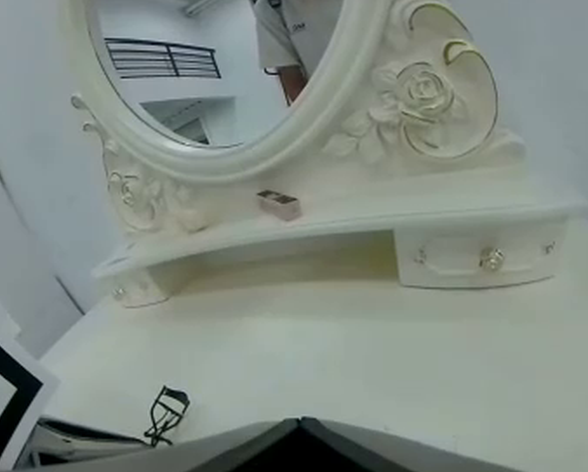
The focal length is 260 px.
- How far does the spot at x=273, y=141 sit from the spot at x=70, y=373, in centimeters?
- 47.2 centimeters
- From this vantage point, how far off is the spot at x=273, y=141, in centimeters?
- 34.8 centimeters
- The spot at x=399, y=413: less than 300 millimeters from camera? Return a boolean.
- true
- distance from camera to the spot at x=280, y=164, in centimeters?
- 36.8 centimeters
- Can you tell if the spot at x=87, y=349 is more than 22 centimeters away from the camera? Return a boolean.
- true
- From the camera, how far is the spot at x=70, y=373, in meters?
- 0.312 meters
